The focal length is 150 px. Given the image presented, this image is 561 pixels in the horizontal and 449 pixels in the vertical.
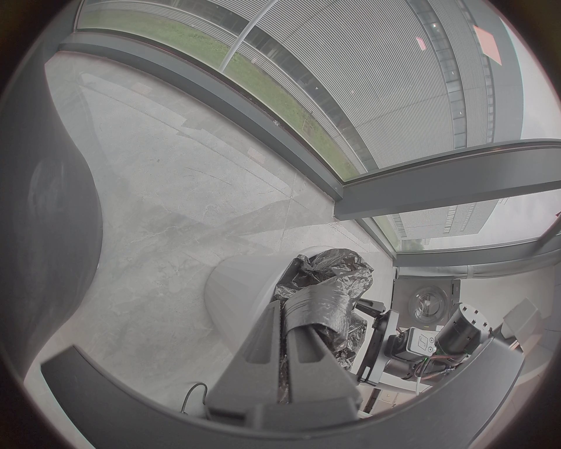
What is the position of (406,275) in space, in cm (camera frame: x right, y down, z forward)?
(148.8, 59.4, 144.2)

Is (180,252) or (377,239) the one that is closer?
(180,252)

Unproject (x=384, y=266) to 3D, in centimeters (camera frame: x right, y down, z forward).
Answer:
(89.1, 35.6, 114.6)

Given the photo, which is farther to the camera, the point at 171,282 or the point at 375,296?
the point at 375,296

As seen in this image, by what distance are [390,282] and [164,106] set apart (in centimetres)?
203.8

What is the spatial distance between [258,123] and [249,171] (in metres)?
0.133

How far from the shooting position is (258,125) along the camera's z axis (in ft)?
1.155

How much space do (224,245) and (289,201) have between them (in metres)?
0.230

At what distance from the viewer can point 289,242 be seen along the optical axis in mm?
450

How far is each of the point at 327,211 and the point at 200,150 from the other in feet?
1.577

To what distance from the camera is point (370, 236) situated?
2.944 ft

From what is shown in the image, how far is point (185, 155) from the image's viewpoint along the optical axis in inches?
10.63

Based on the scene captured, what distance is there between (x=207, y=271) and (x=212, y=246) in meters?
0.054

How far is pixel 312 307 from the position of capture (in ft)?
0.227

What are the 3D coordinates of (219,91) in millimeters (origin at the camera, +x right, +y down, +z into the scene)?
(-150, -326, 279)

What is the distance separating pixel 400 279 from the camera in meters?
1.445

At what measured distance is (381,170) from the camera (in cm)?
47.7

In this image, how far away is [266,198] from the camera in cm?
40.2

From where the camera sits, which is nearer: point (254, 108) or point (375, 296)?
point (254, 108)

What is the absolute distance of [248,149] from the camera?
37.1 centimetres

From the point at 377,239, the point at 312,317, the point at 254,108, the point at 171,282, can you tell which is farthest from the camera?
the point at 377,239

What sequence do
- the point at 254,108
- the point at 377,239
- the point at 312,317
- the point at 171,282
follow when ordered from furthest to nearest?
1. the point at 377,239
2. the point at 254,108
3. the point at 171,282
4. the point at 312,317
